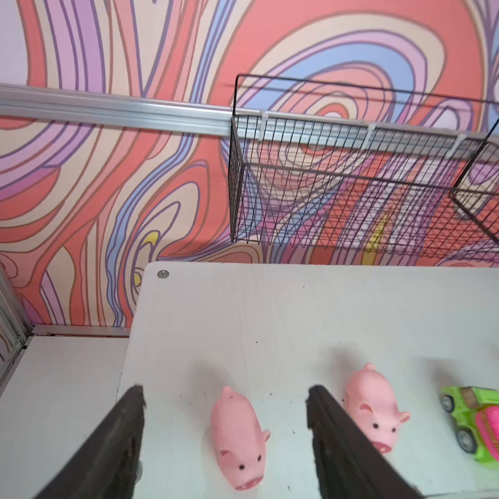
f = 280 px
* **forward gap from the gripper tips along the gripper's axis to the pink pig at column 238, row 437 (cm):** 3.4
* **lateral gap from the gripper to the pink pig at column 238, row 437 (cm):** 0.8 to the right
* **the pink pig at column 238, row 437 offset above or below gripper aim (wrist camera) (cm):** 7.7 down
